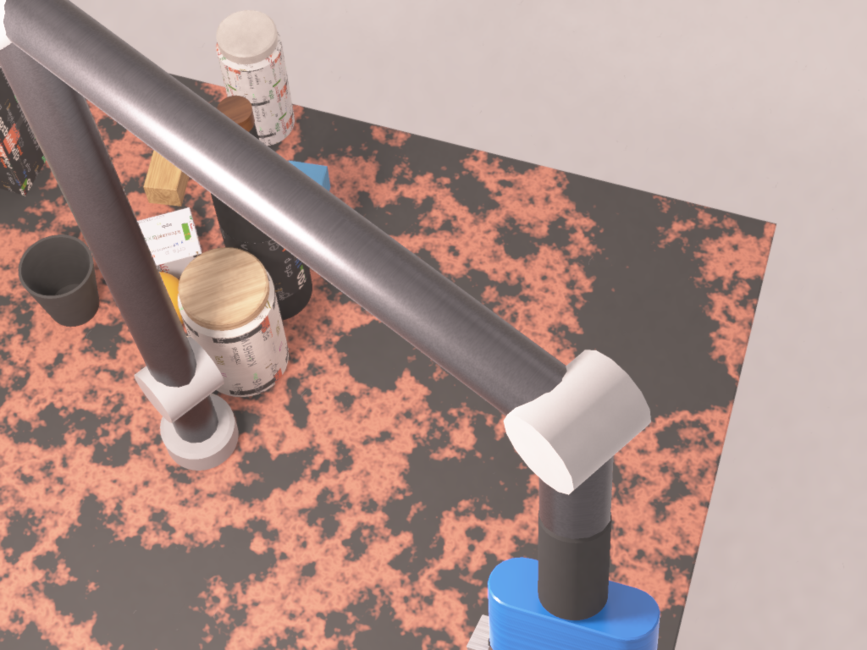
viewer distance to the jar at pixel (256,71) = 143 cm.
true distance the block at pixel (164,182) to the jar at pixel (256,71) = 16 cm.
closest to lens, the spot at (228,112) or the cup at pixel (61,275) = The spot at (228,112).
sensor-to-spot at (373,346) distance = 143 cm.
